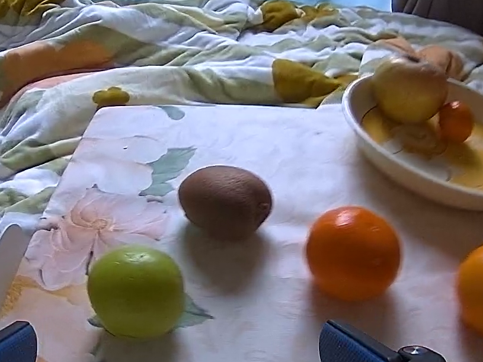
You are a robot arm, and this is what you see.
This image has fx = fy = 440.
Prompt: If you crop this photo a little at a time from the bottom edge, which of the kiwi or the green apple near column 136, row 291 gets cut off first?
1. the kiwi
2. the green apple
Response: 2

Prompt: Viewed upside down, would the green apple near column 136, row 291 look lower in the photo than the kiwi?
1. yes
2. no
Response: 2

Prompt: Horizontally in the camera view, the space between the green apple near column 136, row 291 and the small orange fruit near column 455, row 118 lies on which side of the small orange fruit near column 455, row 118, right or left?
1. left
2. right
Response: 1

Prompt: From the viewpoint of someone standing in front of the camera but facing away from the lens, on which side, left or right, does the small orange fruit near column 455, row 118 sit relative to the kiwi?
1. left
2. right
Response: 2

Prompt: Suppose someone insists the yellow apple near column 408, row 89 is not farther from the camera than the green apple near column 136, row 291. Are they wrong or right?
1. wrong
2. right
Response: 1

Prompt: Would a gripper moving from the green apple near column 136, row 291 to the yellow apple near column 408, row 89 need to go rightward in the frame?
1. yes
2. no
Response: 1

